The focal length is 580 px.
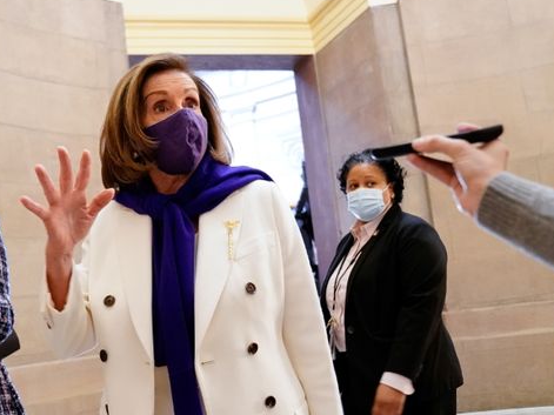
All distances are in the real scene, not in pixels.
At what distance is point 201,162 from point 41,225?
10.3ft

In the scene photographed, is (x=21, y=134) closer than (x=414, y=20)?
Yes

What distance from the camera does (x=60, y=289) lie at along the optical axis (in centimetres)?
149

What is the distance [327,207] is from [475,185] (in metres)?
6.50

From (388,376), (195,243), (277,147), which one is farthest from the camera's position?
(277,147)

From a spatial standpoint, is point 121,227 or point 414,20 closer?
point 121,227

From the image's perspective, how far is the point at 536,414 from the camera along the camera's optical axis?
217 inches

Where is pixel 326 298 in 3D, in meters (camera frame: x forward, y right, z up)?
(3.00, 0.25, -0.47)

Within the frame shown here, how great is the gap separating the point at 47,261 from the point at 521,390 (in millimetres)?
5313

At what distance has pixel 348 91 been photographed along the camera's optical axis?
709 cm

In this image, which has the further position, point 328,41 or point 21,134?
point 328,41

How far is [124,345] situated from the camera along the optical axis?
4.94 ft

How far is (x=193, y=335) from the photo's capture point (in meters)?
1.51

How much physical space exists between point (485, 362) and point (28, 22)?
202 inches

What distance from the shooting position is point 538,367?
5669 millimetres

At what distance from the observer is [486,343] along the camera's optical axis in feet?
18.9

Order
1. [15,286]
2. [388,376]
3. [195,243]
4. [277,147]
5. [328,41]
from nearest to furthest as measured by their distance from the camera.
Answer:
[195,243] < [388,376] < [15,286] < [328,41] < [277,147]

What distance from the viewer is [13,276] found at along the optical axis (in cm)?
421

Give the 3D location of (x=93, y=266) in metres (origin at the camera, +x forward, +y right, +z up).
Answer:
(1.63, -0.53, -0.17)

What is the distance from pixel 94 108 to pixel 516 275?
14.2ft

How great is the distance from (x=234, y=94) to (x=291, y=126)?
1843 mm

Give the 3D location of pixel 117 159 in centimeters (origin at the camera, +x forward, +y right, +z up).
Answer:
(167, -47, 14)

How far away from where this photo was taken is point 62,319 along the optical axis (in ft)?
4.86
